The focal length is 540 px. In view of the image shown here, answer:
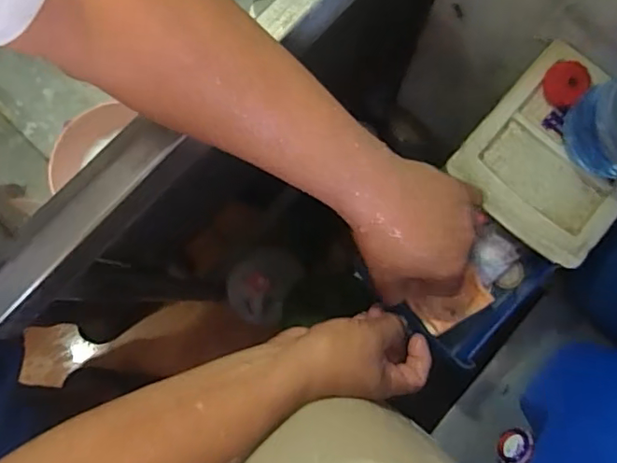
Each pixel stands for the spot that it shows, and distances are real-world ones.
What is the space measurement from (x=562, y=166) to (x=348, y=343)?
0.24 m

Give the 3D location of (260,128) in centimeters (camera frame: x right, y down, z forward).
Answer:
(-2.7, -5.9, 30.7)

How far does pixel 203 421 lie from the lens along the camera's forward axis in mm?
360

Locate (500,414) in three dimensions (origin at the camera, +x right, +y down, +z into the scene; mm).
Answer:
(201, 190, 574)

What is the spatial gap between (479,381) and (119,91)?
0.48 m

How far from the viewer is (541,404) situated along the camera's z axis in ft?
1.63

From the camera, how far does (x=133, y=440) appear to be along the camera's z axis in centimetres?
34.4

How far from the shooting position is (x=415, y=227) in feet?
1.16

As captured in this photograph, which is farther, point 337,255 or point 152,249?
point 337,255

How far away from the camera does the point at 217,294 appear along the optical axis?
1019mm

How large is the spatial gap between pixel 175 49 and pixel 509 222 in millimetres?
312

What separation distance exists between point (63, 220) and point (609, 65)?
45.5cm

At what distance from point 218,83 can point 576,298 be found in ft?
1.64

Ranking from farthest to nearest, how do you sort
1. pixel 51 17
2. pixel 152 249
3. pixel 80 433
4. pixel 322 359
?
pixel 152 249, pixel 322 359, pixel 80 433, pixel 51 17

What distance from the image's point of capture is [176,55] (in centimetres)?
26.9

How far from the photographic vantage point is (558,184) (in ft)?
1.51

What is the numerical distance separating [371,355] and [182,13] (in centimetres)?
27.1

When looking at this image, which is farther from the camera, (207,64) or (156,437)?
(156,437)

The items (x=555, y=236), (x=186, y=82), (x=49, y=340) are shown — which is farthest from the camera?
(x=49, y=340)

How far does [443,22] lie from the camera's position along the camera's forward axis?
56.9 centimetres

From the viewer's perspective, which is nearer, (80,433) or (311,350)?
(80,433)

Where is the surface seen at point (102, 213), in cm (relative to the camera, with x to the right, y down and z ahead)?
(-13.9, -1.3, 36.5)

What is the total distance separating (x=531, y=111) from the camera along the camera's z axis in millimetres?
468
